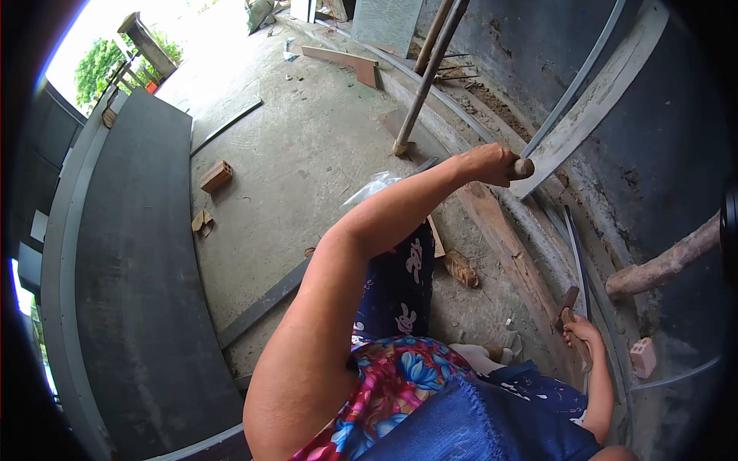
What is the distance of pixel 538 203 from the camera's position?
58.7 cm

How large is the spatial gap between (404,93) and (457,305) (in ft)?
2.569

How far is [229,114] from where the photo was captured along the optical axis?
1033 millimetres

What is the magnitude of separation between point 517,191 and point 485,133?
0.729 feet

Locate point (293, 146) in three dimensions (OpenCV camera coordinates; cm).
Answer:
(-34.3, -35.5, 89.9)

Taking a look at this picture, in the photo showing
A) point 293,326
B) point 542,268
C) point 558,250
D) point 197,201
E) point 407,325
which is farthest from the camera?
point 197,201

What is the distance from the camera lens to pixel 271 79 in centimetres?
106.7

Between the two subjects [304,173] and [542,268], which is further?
[304,173]

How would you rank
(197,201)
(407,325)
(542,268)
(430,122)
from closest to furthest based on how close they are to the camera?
(407,325)
(542,268)
(430,122)
(197,201)

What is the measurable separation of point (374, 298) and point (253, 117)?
43.92 inches

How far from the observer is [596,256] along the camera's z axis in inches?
19.91

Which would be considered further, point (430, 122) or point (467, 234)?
point (430, 122)

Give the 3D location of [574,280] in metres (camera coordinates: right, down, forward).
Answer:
(0.578, 0.142, 0.506)

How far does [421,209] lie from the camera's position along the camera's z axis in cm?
33.6

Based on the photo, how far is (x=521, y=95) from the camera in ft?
2.627

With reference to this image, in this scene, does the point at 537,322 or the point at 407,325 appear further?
the point at 537,322

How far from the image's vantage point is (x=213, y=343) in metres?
0.649

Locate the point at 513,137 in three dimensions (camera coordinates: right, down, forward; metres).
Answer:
(0.460, -0.316, 0.656)

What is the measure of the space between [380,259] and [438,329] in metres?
0.413

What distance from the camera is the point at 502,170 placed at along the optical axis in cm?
35.0

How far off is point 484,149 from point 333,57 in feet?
3.536

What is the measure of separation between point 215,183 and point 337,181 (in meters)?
0.584

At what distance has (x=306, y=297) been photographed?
23.5cm
